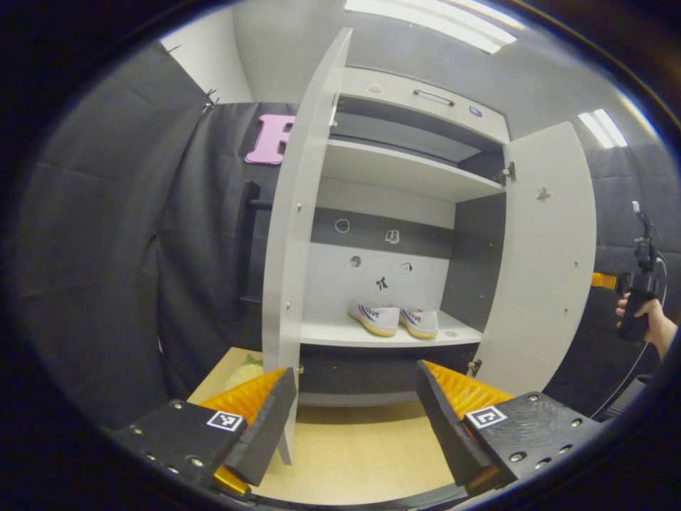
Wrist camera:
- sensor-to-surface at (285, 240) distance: 17.5 cm
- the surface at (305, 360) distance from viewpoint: 72.8 cm
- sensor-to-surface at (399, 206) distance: 71.1 cm
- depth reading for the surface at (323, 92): 18.1 cm
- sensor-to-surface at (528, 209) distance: 37.6 cm
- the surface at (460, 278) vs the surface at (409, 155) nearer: the surface at (409, 155)
